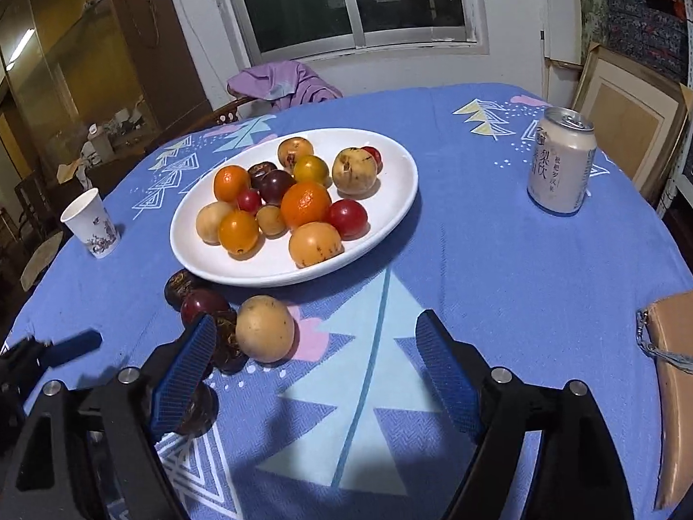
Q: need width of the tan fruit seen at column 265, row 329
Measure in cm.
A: About 3.9cm.
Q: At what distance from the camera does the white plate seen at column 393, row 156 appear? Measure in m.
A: I'd estimate 0.307m.
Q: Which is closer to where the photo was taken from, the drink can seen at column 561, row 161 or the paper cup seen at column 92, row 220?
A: The closer one is the drink can.
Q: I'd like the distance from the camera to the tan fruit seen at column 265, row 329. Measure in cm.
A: The camera is 17.6cm from the tan fruit seen at column 265, row 329.
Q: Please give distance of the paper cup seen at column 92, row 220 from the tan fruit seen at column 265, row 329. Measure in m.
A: Around 0.318m, point to point.
